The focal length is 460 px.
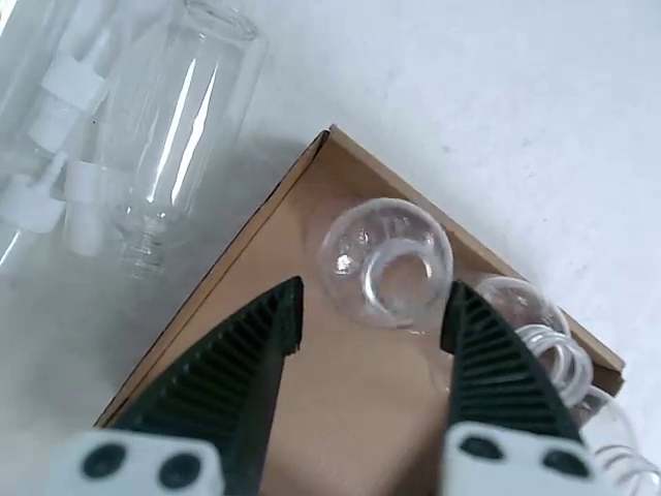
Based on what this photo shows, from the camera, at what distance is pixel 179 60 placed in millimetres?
223

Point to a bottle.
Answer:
(386, 258)

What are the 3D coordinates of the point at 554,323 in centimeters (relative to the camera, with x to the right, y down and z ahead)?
(8.6, 3.1, 18.9)

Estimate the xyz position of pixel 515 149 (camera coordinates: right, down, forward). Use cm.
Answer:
(9.0, -5.1, 24.1)

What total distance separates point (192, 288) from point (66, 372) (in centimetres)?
6.7

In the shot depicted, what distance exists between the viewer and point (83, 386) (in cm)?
21.4

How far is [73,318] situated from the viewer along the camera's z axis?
0.215 metres

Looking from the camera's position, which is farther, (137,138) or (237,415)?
(137,138)

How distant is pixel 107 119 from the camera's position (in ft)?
0.710

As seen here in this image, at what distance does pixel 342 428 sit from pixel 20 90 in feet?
0.718

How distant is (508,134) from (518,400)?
18.1 centimetres

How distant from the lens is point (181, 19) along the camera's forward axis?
0.729 feet

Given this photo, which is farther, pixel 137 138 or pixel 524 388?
pixel 137 138

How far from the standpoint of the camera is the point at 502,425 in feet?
0.277

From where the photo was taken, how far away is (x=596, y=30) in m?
0.247

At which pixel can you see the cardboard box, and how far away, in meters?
(341, 414), 0.228 meters

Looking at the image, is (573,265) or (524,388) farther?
(573,265)

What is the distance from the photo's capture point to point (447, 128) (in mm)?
237

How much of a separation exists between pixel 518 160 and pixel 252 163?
0.136 m
